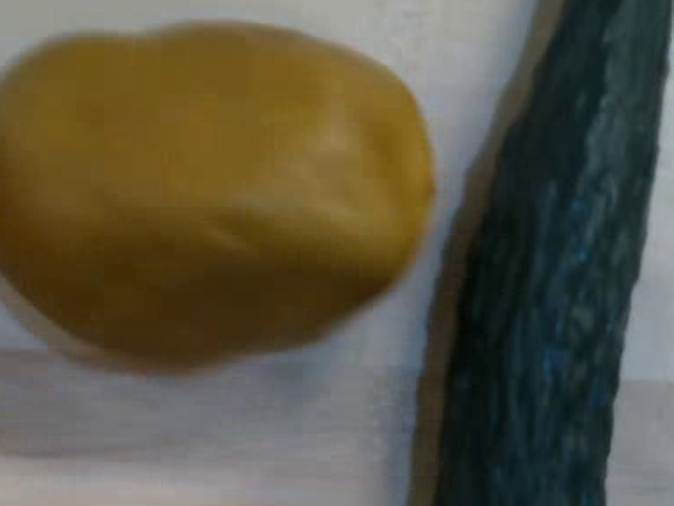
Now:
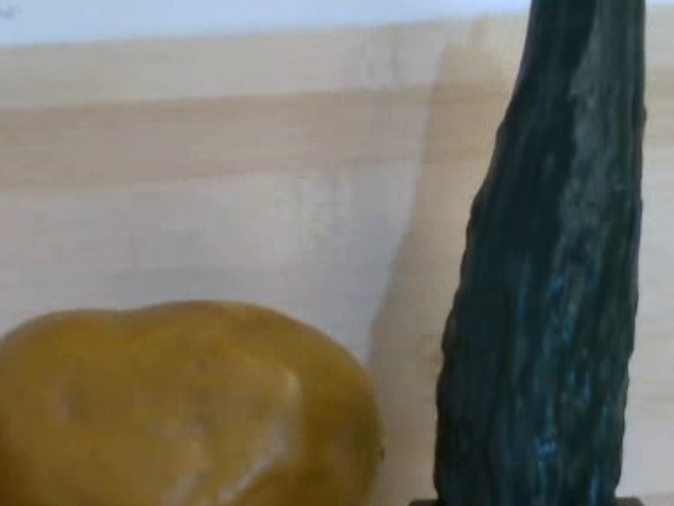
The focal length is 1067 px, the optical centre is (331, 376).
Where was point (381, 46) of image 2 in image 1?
out of view
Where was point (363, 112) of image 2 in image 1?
out of view
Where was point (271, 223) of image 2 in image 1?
[348, 31]
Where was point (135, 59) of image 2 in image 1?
out of view
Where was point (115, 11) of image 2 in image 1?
out of view
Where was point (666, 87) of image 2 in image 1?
out of view
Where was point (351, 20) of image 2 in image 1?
out of view
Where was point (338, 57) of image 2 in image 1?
out of view
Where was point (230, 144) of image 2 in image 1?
out of view
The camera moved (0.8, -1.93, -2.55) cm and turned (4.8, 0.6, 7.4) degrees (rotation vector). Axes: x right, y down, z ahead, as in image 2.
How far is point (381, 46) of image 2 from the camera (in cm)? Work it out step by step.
Same point in image 1: out of view, so can't triangulate
Depth ≈ 30.5 cm
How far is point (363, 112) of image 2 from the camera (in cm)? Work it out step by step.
Same point in image 1: out of view, so can't triangulate
Depth ≈ 29.9 cm
